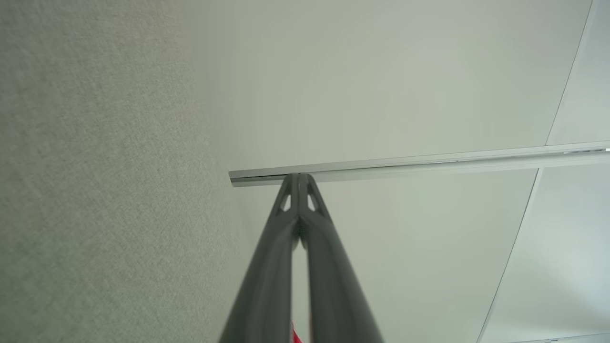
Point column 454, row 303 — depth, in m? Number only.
0.95
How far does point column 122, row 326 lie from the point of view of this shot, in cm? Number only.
17
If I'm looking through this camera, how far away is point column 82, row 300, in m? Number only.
0.15
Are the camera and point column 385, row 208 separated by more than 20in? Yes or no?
Yes
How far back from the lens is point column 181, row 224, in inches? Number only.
10
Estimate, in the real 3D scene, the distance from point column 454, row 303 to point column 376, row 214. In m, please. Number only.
0.59
